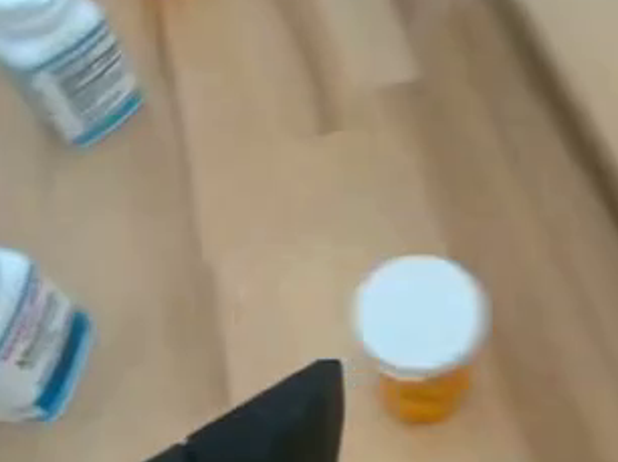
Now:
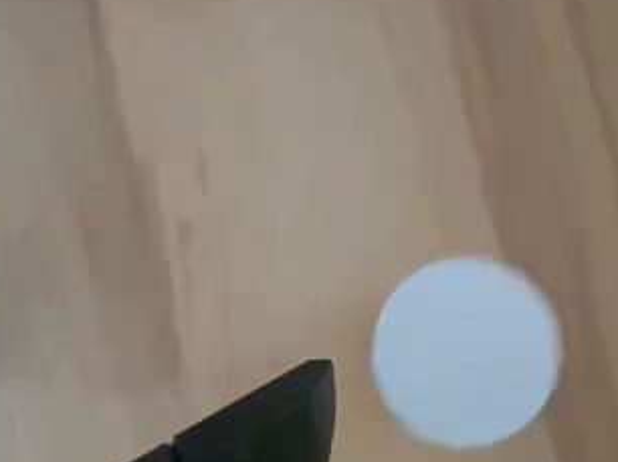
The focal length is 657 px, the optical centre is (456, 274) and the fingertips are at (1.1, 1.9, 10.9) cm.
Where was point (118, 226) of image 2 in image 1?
[190, 310]
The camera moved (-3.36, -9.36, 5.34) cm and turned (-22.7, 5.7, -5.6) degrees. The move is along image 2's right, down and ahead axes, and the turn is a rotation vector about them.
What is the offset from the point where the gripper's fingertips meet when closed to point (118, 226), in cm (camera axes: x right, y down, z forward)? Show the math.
Same point in image 1: (190, 310)
Lens distortion: small
With the camera's turn undone = (190, 310) rotated by (22.7, -5.7, 5.6) degrees = (99, 2)
Parallax in y = 2 − 226 = -224 px
Pixels from centre = 2 − 274 = -272 px
Depth = (focal length × move down − pixels from centre × move ahead) ÷ parallax = (657 × (-9.36) − (-272) × 5.34) ÷ (-224) = (-6149.52 − (-1452.48)) ÷ (-224) = -4697.04 ÷ (-224) = 21.0 cm
Right of the camera = (x − centre x) × depth ÷ focal length = (118 − 456) × 21.0 ÷ 657 = -10.8 cm
Down from the camera = (y − centre y) × depth ÷ focal length = (226 − 274) × 21.0 ÷ 657 = -1.5 cm
Offset = (right, down, depth) − fingertips = (-10.8, -1.5, 21.0) − (1.1, 1.9, 10.9) = (-11.9, -3.4, 10.1) cm
Between the fingers? no
